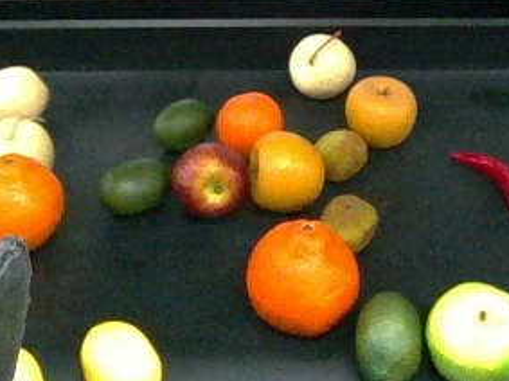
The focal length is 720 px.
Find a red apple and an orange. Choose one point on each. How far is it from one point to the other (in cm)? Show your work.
Red apple: at (211, 175), depth ≈ 75.3 cm
Orange: at (303, 274), depth ≈ 60.3 cm
Difference across the image ≈ 11.0 cm
Depth difference = 75.3 - 60.3 = 15.0 cm
Distance = √(difference across the image² + depth difference²) = √(11.0² + 15.0²) = 18.6 cm
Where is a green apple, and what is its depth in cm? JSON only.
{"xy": [479, 327], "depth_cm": 56.5}
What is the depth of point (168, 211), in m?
0.778
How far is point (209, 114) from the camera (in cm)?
89.1
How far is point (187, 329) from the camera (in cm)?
63.6
